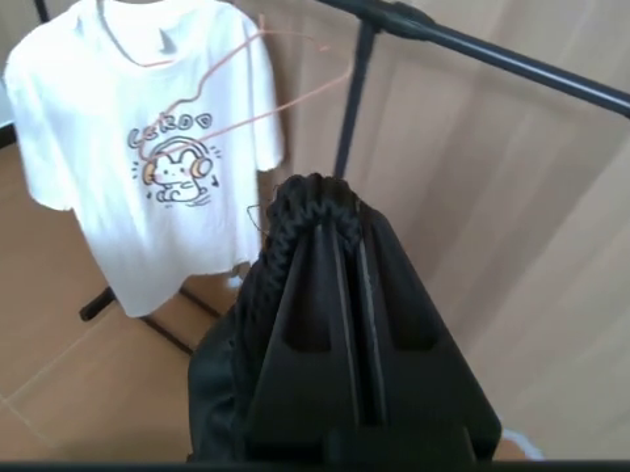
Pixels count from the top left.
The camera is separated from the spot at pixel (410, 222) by 1029 mm.
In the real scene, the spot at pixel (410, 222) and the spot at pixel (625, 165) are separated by 441 mm, point to point.
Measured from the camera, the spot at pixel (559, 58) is 653 mm away.
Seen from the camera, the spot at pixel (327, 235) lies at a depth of 109 mm.
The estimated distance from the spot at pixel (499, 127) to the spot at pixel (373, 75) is 252 mm.
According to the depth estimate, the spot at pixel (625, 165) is 695 mm from the camera.
